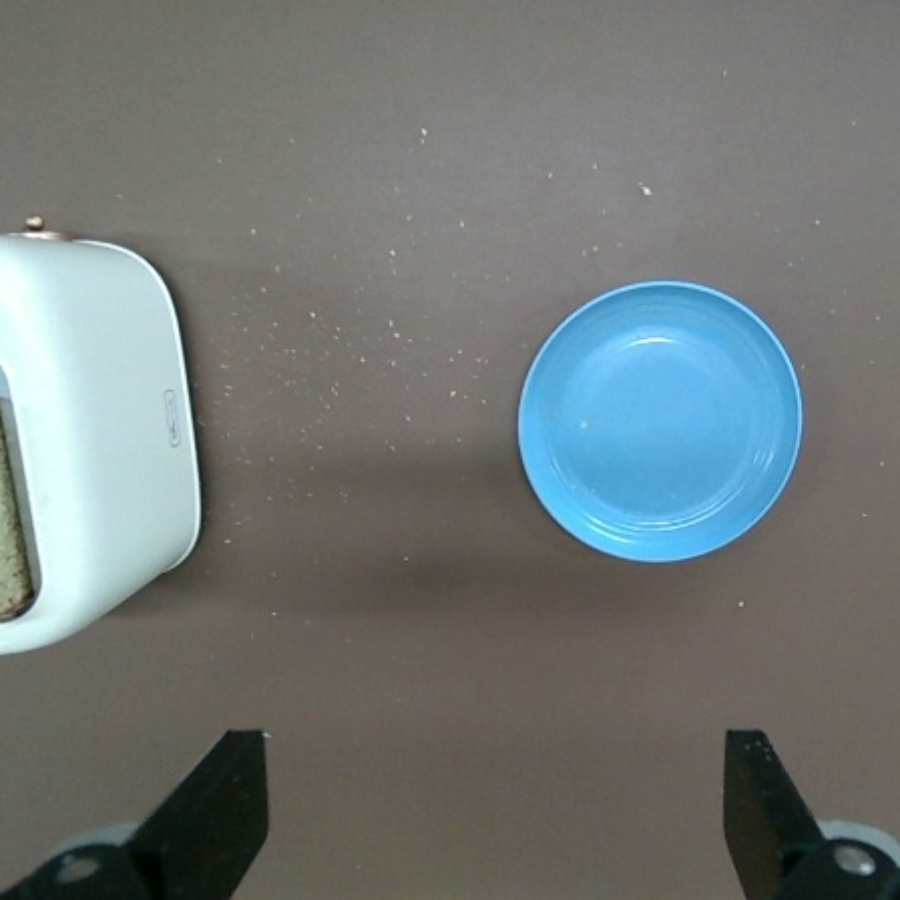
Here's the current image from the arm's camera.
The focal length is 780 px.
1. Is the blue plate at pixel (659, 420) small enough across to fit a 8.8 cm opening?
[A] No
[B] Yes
A
